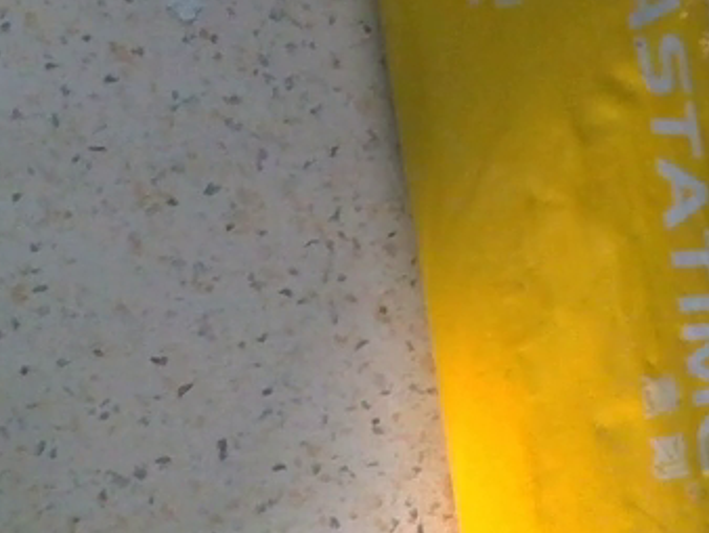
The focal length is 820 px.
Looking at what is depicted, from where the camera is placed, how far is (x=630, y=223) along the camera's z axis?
0.595 feet

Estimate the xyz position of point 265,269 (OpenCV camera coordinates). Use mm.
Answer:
(-19, 1, 173)

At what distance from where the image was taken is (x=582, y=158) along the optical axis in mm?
182

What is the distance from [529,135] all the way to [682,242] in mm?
41

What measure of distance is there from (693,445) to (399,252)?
0.07 meters

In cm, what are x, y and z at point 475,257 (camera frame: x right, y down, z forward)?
(2.5, -0.2, 17.8)

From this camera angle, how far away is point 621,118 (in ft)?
0.61

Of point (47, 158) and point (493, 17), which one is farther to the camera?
point (493, 17)

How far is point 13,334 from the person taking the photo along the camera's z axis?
149mm

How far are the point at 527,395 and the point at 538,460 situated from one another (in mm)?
14

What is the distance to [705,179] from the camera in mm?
191

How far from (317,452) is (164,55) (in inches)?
3.51

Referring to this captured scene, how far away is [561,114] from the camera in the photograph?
18.3 cm

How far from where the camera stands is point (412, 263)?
7.43 inches

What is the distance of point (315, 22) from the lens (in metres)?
0.19

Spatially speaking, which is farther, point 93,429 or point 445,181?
point 445,181

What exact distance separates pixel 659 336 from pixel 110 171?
0.12 metres

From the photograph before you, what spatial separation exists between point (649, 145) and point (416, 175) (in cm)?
5.1

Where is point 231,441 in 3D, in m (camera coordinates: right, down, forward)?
(-0.025, 0.036, 0.163)

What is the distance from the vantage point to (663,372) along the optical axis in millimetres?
176
